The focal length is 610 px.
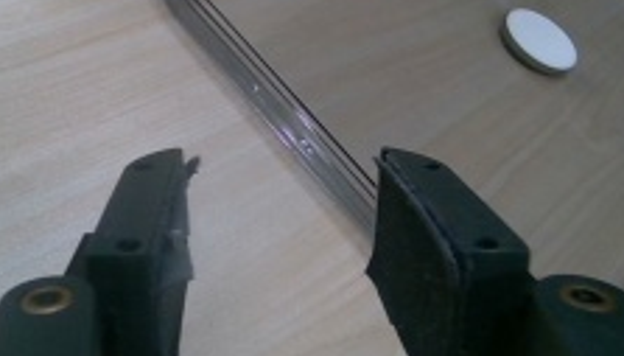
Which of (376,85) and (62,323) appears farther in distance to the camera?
(376,85)

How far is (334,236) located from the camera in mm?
183

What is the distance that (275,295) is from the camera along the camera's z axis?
164mm

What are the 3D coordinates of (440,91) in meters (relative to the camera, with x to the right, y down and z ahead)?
(0.048, -0.034, 0.242)

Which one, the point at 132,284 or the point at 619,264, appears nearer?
the point at 132,284

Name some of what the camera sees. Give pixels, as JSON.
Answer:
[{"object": "clear lid", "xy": [415, 21]}]

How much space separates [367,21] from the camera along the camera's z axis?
0.247 m

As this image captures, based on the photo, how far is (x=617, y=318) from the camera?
71mm

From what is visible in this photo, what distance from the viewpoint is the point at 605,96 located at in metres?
0.293

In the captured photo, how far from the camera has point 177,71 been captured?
19.0 cm

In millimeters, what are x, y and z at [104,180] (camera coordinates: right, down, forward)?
(-56, 1, 159)

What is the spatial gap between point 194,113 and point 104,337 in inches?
4.72

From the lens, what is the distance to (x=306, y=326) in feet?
0.537

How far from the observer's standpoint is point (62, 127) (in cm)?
16.2

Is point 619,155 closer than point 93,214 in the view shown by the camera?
No

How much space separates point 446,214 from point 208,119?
0.115 metres

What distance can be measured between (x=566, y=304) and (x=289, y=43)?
0.163 metres
